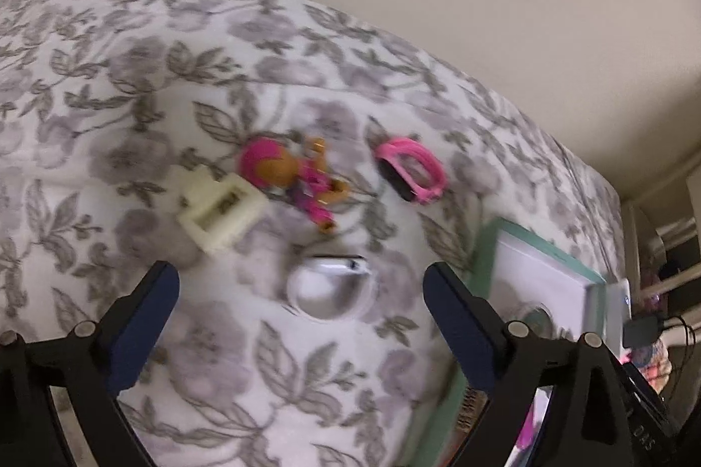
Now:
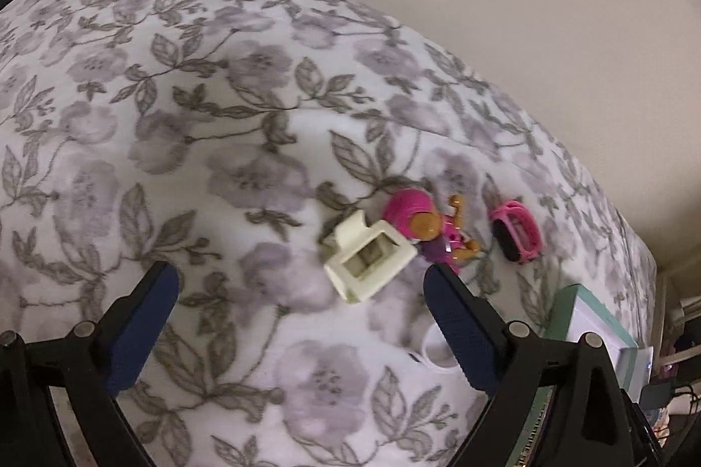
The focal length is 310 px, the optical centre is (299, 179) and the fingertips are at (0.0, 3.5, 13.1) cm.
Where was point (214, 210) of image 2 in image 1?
[93, 189]
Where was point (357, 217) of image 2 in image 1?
[206, 174]
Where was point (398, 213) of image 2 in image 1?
[249, 164]
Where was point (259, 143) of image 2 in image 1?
[130, 125]
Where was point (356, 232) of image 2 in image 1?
[207, 188]
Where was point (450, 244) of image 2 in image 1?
[310, 187]
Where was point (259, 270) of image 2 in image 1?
[132, 236]
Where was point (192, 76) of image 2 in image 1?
[80, 79]
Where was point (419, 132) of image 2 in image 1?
[285, 87]
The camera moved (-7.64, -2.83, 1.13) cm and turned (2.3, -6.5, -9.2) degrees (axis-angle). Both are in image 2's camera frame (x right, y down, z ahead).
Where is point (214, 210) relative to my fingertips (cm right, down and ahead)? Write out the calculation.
Match in image 1: (93, 189)
Lens distortion: too large to triangulate
Estimated depth ≈ 20.6 cm
Right of the camera ≈ -5.8 cm
Down from the camera ≈ 2.1 cm
From the fingertips = (right, down, depth) - fingertips = (-5.8, 2.1, 20.6) - (0.0, 3.5, 13.1) = (-5.8, -1.4, 7.5) cm
Between the fingers? no
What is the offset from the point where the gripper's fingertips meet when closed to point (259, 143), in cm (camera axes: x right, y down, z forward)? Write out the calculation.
Match in image 1: (130, 125)
Lens distortion: too large to triangulate
Estimated depth ≈ 23.6 cm
Right of the camera = (x - centre x) × depth / focal length = (259 - 299) × 23.6 / 310 = -3.0 cm
Down from the camera = (y - centre y) × depth / focal length = (143 - 179) × 23.6 / 310 = -2.7 cm
From the fingertips = (right, down, depth) - fingertips = (-3.0, -2.7, 23.6) - (0.0, 3.5, 13.1) = (-3.0, -6.2, 10.5) cm
Between the fingers? no
